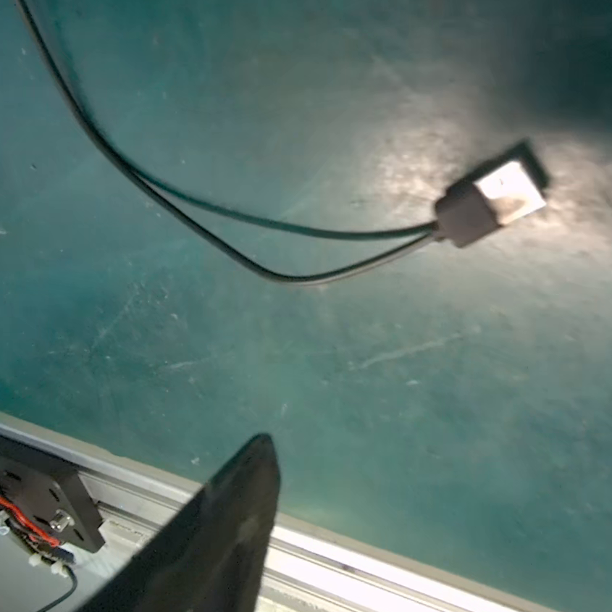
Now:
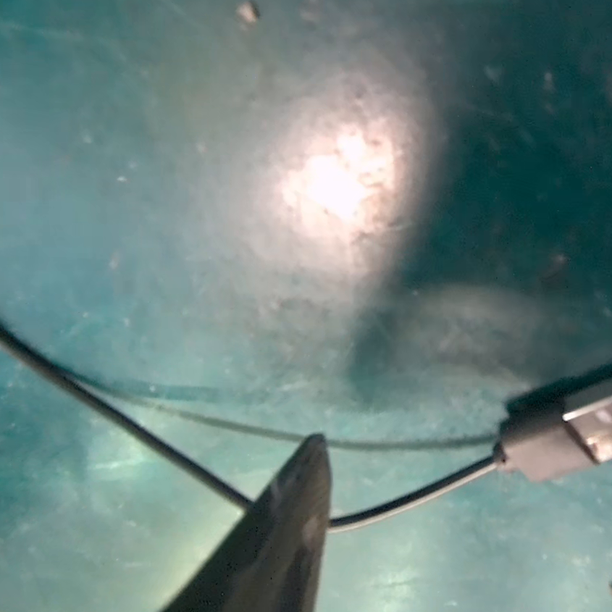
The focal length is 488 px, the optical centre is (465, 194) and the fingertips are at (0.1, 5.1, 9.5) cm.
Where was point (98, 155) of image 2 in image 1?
out of view
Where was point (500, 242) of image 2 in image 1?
out of view
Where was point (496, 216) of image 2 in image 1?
out of view
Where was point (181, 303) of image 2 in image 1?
[198, 69]
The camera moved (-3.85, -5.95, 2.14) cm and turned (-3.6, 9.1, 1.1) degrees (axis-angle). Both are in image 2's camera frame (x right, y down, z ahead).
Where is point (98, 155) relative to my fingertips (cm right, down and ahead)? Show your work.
Match in image 1: out of view, so can't triangulate
Depth: about 8.6 cm
Right of the camera = (x - centre x) * depth / focal length = (98 - 465) * 8.6 / 488 = -6.5 cm
Down from the camera = (y - centre y) * depth / focal length = (155 - 194) * 8.6 / 488 = -0.7 cm
From the fingertips = (right, down, depth) - fingertips = (-6.5, -0.7, 8.6) - (0.1, 5.1, 9.5) = (-6.6, -5.8, -0.9) cm
Would the fingertips close on that exact spot? no
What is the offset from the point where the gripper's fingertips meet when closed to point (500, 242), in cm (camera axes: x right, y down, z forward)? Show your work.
Match in image 1: out of view, so can't triangulate
Depth: about 7.9 cm
Right of the camera = (x - centre x) * depth / focal length = (500 - 465) * 7.9 / 488 = 0.6 cm
Down from the camera = (y - centre y) * depth / focal length = (242 - 194) * 7.9 / 488 = 0.8 cm
From the fingertips = (right, down, depth) - fingertips = (0.6, 0.8, 7.9) - (0.1, 5.1, 9.5) = (0.5, -4.3, -1.6) cm
Would the fingertips close on that exact spot? no
